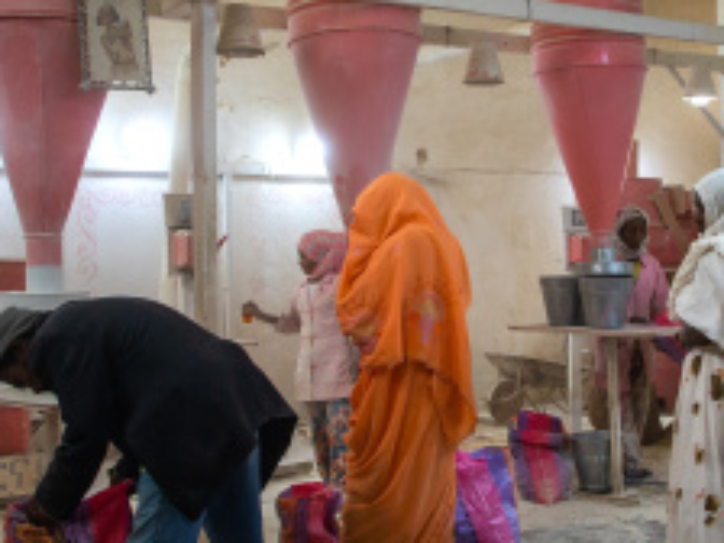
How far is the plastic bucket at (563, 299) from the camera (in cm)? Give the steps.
Edges: (561, 273), (561, 327)
True span ≈ 32.6 cm
Apparent span = 327 - 273 = 54 px
Focal length ≈ 1040 px
Distance = focal length · true span / apparent span = 1040 · 32.6 / 54 = 627.9 cm
